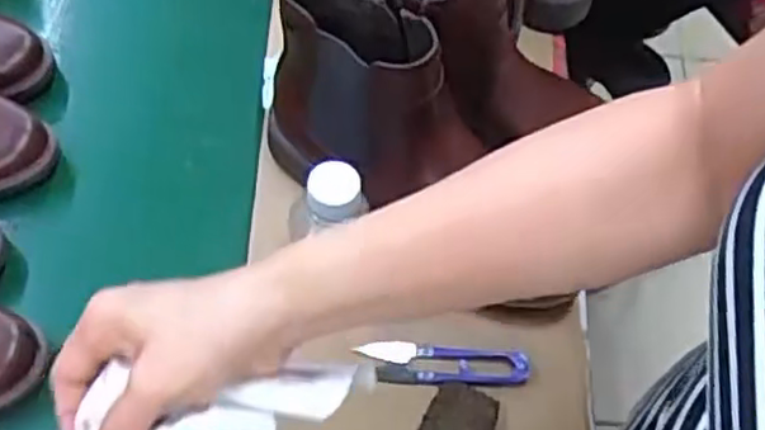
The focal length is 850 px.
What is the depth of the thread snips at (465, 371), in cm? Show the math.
Edge pixels: (355, 353), (530, 362)
Real size ≈ 12.1 cm
Size in the image = √((530 − 355)² + (362 − 353)²) = 175 px
Distance from the camera = focal length × real size / size in the image = 850 × 12.1 / 175 = 58.8 cm
